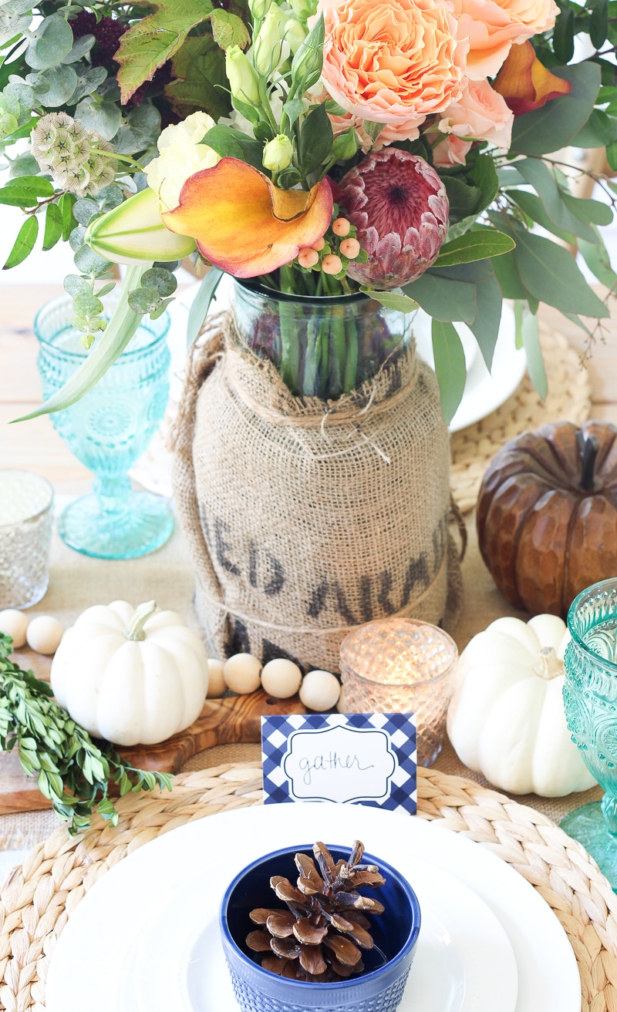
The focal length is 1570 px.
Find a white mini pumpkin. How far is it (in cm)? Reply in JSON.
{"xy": [517, 708], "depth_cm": 89.5}
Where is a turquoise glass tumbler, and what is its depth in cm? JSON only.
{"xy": [109, 433], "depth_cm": 106.9}
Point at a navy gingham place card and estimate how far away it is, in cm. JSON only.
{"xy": [341, 758], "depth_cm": 84.7}
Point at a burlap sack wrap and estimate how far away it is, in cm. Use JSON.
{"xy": [309, 503], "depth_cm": 92.2}
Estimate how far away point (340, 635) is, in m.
0.965
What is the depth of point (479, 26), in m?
0.764
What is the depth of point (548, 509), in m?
1.010
